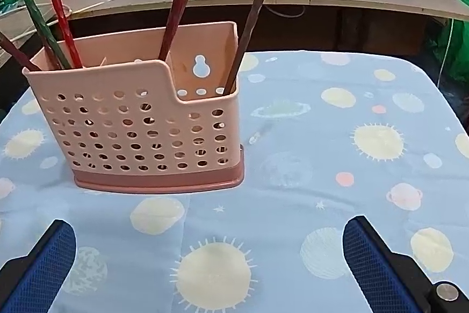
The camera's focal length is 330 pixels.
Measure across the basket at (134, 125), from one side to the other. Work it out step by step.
Physical size ≈ 16.2 cm
Edge pixels: (128, 31), (142, 193)
Apparent size = √((142 − 128)² + (193 − 31)²) = 163 px
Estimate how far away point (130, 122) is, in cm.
28.3
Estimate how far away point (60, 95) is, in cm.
27.2
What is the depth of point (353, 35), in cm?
83.0
